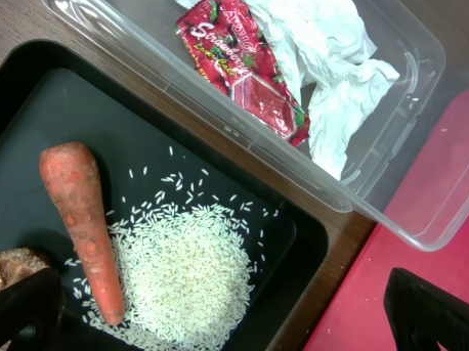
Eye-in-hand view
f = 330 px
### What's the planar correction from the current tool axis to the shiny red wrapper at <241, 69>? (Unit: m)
0.012 right / 0.027 up

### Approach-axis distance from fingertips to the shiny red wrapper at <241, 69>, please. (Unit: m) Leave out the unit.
0.198

